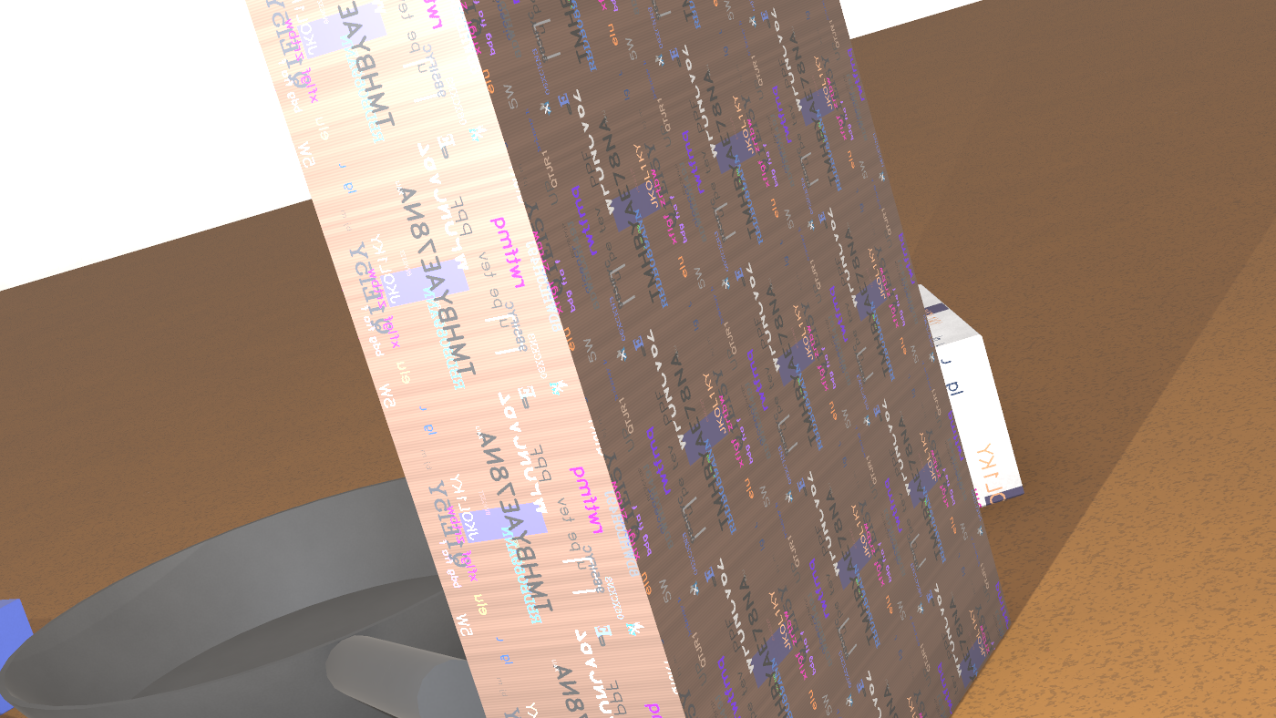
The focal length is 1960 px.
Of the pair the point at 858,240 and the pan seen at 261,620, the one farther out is the pan seen at 261,620.
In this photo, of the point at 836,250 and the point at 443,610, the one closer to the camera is the point at 836,250.
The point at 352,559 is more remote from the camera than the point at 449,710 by 37 cm.
